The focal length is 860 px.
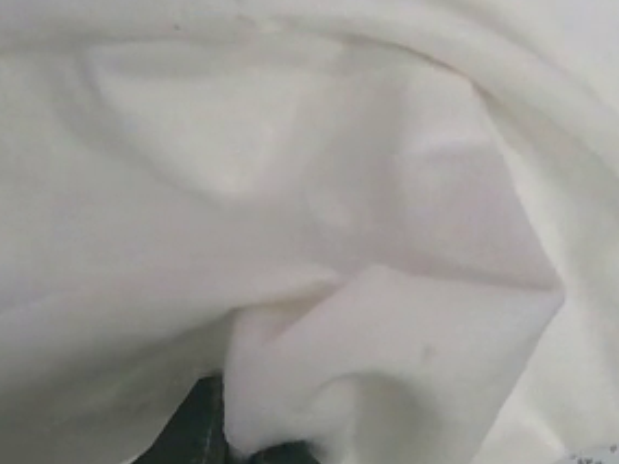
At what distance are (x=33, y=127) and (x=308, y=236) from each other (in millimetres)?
68

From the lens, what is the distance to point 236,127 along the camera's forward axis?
0.662 ft

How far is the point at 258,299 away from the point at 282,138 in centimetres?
7.4

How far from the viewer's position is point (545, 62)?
0.201 metres

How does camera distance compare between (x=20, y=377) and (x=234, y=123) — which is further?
(x=234, y=123)

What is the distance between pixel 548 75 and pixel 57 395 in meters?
0.129

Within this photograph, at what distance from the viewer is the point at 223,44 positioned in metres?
0.191

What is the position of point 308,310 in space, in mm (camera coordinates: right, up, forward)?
(0, -13, 136)

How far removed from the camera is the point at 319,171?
0.671 feet

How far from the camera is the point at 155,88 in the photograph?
0.634ft

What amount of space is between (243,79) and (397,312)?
0.274ft

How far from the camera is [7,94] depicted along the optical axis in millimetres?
189

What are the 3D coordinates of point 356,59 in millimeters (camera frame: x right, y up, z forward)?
(10, 39, 199)

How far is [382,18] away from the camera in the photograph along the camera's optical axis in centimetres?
19.1

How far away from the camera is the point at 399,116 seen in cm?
20.1

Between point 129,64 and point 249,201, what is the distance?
42mm

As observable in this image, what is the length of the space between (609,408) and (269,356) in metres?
0.119

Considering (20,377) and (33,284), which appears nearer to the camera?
(20,377)

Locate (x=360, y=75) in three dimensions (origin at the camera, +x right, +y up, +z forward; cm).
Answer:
(1.1, 3.6, 20.1)

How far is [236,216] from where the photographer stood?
0.204 metres

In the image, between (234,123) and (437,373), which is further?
(234,123)
